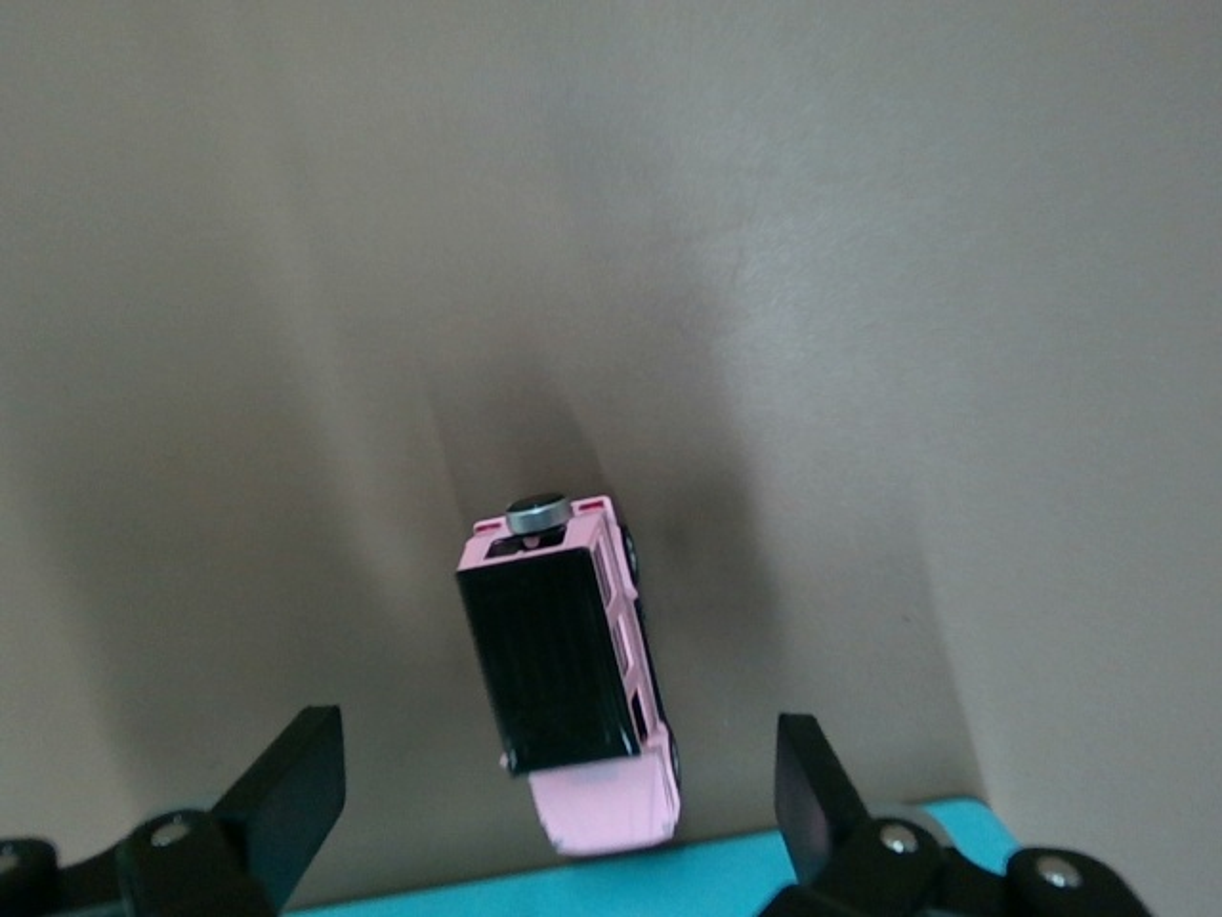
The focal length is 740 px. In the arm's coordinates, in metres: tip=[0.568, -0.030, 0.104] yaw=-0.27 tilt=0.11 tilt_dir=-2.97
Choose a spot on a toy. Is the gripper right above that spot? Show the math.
Toy: pixel (545, 568)
Spot straight below the gripper: (591, 649)
Error right in the image ≈ -0.012 m
Error up in the image ≈ 0.024 m
Image right, in the arm's axes = (cos(yaw), sin(yaw)) = (cos(-0.27), sin(-0.27)) = (0.964, -0.267)
Image up, in the arm's axes = (-sin(yaw), cos(yaw)) = (0.267, 0.964)
Move = error right * image right + error up * image up = -0.012 * (0.964, -0.267) + 0.024 * (0.267, 0.964) = (-0.005, 0.026) m
New position = tip + move = (0.568, -0.030) + (-0.005, 0.026) = (0.563, -0.004) m
Distance to move = sqrt((-0.005)^2 + 0.026^2) = 0.026 m
Lined up (within 0.02 m)? 0.026 >= 0.02, so no
